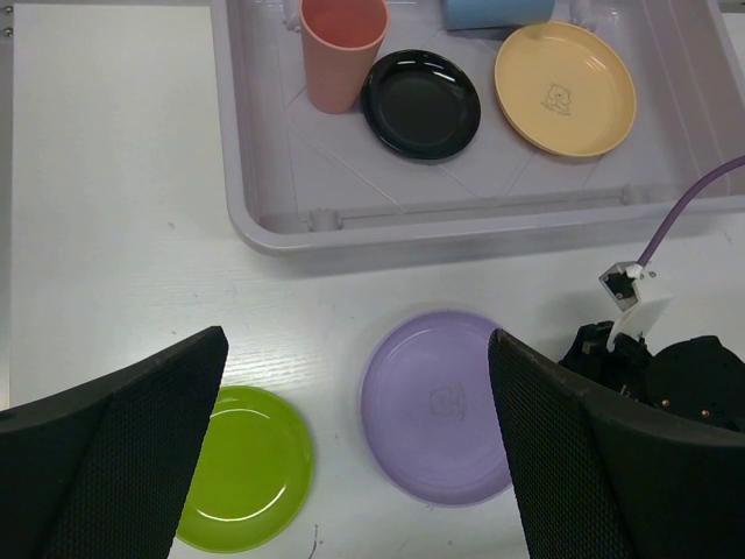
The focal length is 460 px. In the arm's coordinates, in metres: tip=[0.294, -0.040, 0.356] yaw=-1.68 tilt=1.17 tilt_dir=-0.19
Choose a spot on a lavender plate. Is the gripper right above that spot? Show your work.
Lavender plate: pixel (431, 424)
Where the gripper would land: (309, 388)
Offset right in the image ≈ 0.130 m
Offset up in the image ≈ -0.036 m
Image right, in the arm's axes = (cos(yaw), sin(yaw)) = (cos(-1.68), sin(-1.68)) = (-0.109, -0.994)
Image up, in the arm's axes = (-sin(yaw), cos(yaw)) = (0.994, -0.109)
Move = offset right × image right + offset up × image up = 0.130 × (-0.109, -0.994) + (-0.036) × (0.994, -0.109) = (-0.050, -0.125) m
Goal = tip + move = (0.294, -0.040) + (-0.050, -0.125) = (0.244, -0.165) m
Length of the move = √((-0.050)² + (-0.125)²) = 0.135 m
Lined up (within 0.02 m)? 0.135 ≥ 0.02, so no
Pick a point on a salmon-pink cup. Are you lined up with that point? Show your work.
Salmon-pink cup: pixel (342, 29)
Where the gripper would land: (309, 388)
Offset right in the image ≈ 0.016 m
Offset up in the image ≈ 0.369 m
Image right, in the arm's axes = (cos(yaw), sin(yaw)) = (cos(-1.68), sin(-1.68)) = (-0.109, -0.994)
Image up, in the arm's axes = (-sin(yaw), cos(yaw)) = (0.994, -0.109)
Move = offset right × image right + offset up × image up = 0.016 × (-0.109, -0.994) + 0.369 × (0.994, -0.109) = (0.365, -0.056) m
Goal = tip + move = (0.294, -0.040) + (0.365, -0.056) = (0.659, -0.096) m
Length of the move = √(0.365² + (-0.056)²) = 0.369 m
Lined up (within 0.02 m)? 0.369 ≥ 0.02, so no
